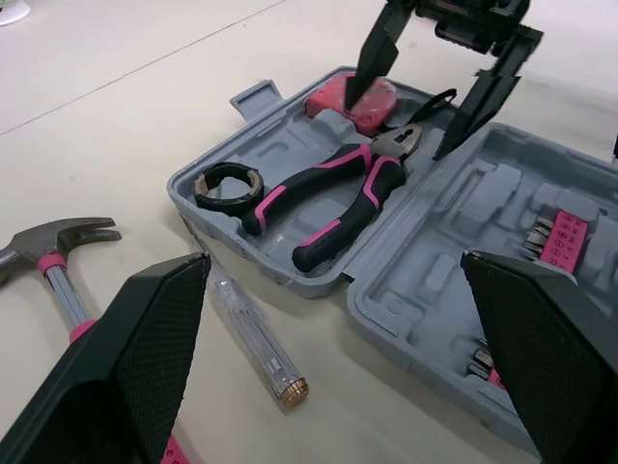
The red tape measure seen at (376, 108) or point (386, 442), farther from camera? red tape measure seen at (376, 108)
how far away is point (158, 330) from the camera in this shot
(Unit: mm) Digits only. 69
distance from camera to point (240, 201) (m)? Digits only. 0.229
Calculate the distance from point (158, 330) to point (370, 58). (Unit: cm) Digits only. 24.3
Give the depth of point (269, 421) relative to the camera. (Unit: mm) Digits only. 163
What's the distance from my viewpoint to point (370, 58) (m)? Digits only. 0.257
